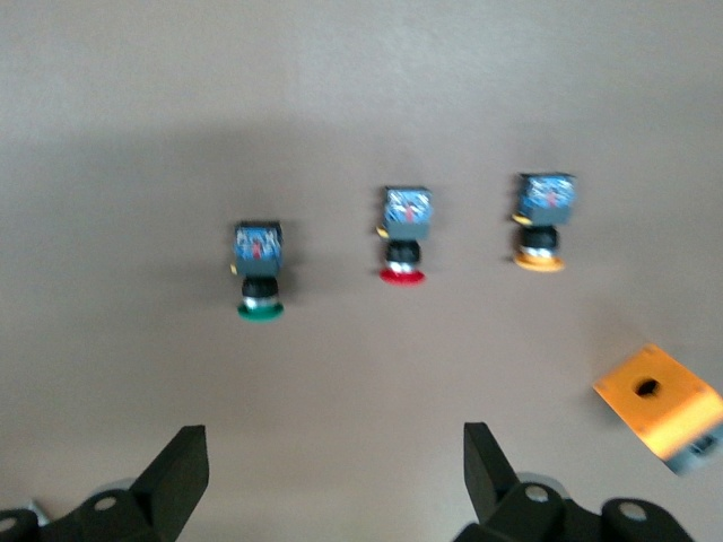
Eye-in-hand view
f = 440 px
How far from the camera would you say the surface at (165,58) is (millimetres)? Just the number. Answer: 311
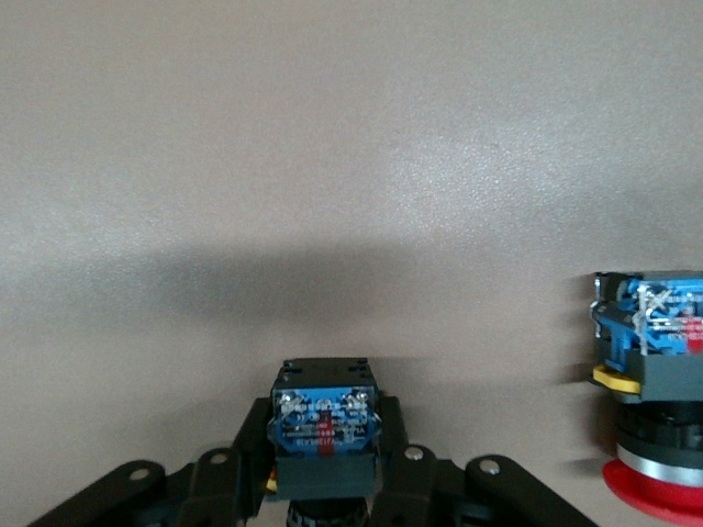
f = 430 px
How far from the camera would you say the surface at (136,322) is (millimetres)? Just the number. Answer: 167
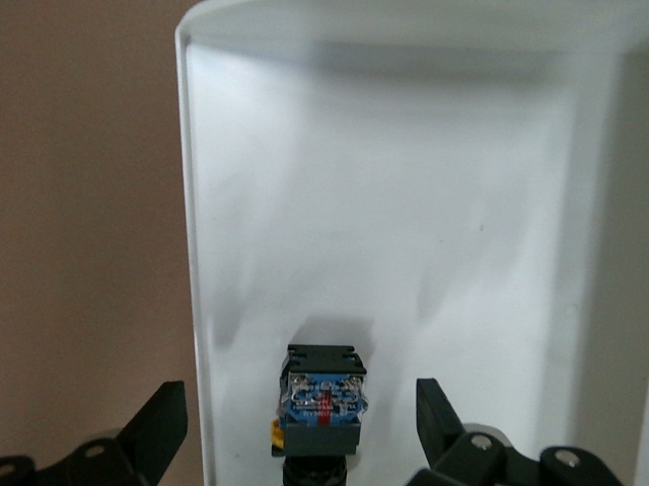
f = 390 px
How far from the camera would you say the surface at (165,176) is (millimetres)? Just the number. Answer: 210
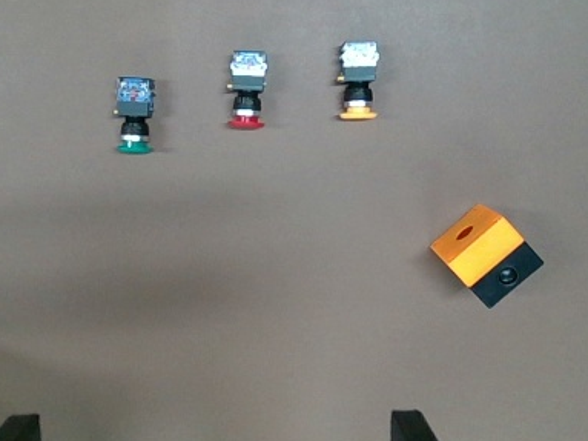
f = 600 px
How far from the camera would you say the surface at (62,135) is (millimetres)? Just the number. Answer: 635
